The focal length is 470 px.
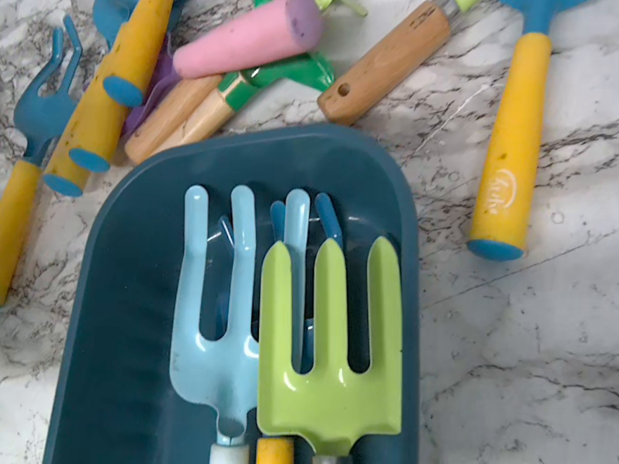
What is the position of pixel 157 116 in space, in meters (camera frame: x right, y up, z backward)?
(-0.098, 0.069, -0.320)

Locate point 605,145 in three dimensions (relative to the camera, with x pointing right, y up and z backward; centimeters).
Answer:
(14.5, 3.9, -23.0)

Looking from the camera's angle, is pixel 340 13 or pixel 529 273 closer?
pixel 529 273

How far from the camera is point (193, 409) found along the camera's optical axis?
0.262 metres

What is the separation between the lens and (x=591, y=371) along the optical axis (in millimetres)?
199

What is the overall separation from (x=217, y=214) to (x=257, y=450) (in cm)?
11.4

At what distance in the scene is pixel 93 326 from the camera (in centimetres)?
23.6

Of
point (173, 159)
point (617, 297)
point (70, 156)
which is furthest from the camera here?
point (70, 156)

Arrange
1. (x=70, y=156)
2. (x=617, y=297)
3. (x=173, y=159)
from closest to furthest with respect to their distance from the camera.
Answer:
(x=617, y=297) < (x=173, y=159) < (x=70, y=156)

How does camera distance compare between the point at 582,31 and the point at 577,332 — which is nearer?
the point at 577,332

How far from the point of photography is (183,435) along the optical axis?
258 millimetres

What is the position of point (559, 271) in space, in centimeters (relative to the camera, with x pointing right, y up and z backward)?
(11.8, -1.8, -21.7)

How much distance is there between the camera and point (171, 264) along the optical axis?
281 millimetres

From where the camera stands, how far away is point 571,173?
23.1cm

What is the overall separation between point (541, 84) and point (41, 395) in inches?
13.58

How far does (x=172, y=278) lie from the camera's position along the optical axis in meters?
0.283

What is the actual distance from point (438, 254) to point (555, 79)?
0.106 meters

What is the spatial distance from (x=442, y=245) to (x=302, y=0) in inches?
5.13

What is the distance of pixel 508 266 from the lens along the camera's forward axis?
0.746 feet

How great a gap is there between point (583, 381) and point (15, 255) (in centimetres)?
37.6

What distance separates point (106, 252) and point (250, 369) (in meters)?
0.094

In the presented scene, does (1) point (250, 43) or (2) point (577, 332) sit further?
(1) point (250, 43)

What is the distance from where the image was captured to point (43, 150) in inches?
14.92
